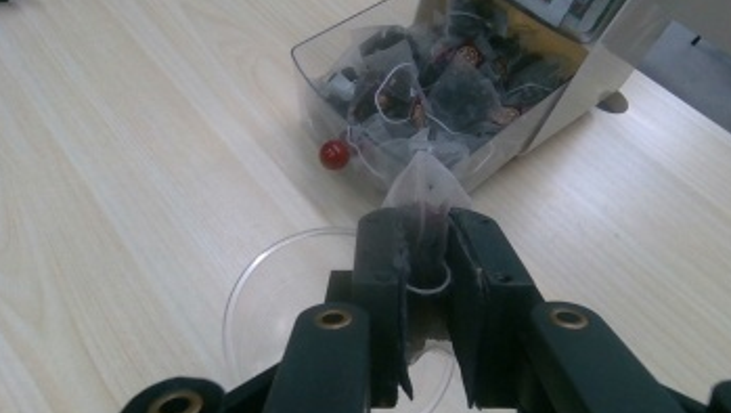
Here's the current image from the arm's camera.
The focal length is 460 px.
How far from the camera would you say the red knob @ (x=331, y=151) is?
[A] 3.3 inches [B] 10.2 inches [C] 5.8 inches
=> [B] 10.2 inches
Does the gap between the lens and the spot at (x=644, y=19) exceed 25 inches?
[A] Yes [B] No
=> [B] No
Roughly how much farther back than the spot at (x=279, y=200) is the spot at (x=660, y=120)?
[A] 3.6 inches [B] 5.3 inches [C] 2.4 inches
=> [B] 5.3 inches
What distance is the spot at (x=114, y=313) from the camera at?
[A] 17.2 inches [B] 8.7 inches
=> [B] 8.7 inches
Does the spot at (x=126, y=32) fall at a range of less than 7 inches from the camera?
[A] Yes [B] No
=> [B] No
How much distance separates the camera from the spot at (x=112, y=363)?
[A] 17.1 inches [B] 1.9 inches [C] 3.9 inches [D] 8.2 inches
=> [D] 8.2 inches
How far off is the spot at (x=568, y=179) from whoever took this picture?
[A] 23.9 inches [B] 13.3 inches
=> [B] 13.3 inches
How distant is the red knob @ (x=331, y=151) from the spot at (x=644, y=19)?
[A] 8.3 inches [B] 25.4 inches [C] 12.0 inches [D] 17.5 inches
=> [A] 8.3 inches
